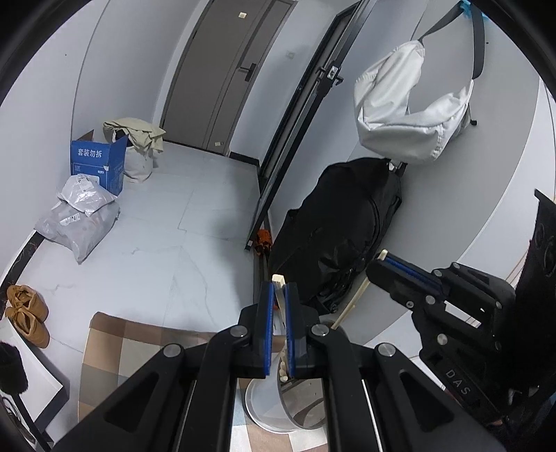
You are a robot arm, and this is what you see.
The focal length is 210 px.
the spot at pixel [197, 236] camera range: 110.7 cm.
estimated depth of the spot at pixel [206, 209]: 133.2 cm.
the spot at pixel [267, 135] vs the spot at pixel [123, 246] closest: The spot at pixel [123, 246].
